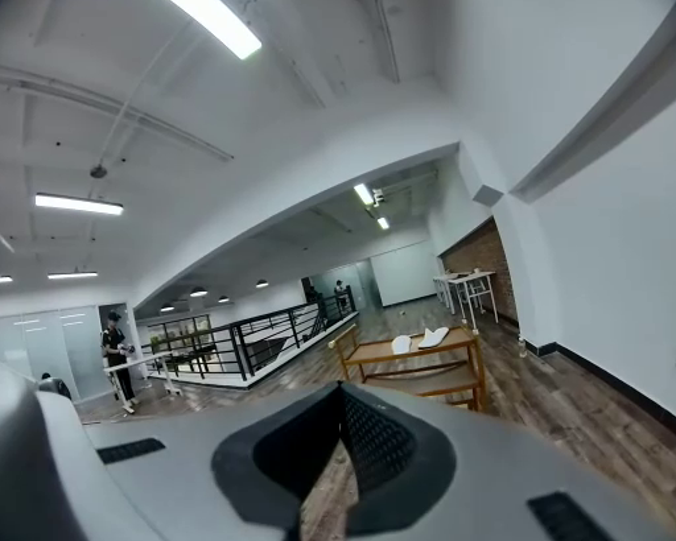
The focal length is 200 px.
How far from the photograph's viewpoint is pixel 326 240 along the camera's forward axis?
236.30 inches

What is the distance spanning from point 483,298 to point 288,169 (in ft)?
12.321

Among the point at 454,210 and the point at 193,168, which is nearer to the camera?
the point at 193,168

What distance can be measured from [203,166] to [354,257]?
170.44 inches

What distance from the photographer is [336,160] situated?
6.754ft

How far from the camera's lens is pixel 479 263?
296.4 centimetres

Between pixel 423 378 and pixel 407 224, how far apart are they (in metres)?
5.231

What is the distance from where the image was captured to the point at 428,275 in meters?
5.409

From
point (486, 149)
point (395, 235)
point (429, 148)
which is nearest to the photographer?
point (486, 149)

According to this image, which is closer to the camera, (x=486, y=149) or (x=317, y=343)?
(x=486, y=149)

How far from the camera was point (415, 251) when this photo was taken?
5551 mm

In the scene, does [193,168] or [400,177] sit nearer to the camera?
[193,168]

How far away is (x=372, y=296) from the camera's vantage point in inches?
223.93

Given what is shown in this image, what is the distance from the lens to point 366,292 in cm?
569.9

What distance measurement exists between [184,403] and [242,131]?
397.2 cm

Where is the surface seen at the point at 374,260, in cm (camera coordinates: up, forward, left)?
(30.0, 589.8, -107.9)

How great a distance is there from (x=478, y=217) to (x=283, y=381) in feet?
11.531

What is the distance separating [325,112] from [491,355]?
3.284 meters

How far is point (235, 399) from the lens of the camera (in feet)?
7.149

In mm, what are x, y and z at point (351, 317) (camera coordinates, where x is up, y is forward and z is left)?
(-1354, 5651, -399)

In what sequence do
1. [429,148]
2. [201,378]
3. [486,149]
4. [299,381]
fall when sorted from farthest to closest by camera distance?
[201,378] > [299,381] > [429,148] > [486,149]

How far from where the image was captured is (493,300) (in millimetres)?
2432

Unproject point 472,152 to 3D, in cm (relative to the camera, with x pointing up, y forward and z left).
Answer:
(109.8, 149.1, -120.4)
